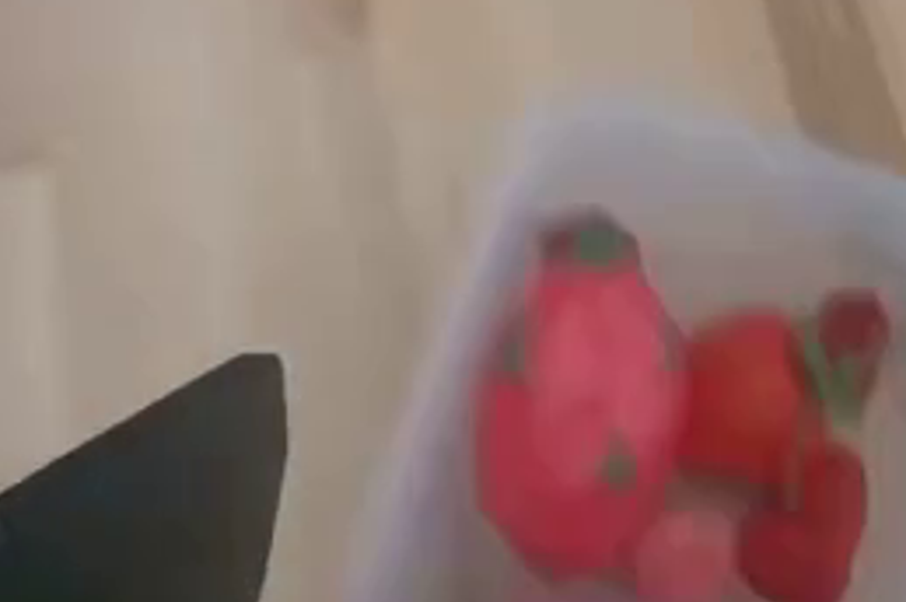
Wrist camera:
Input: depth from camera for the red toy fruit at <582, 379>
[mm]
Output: 239 mm.
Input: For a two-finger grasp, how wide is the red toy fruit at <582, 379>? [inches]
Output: About 1.7 in, judging by the image.
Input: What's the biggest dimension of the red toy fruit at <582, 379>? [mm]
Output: Approximately 80 mm.
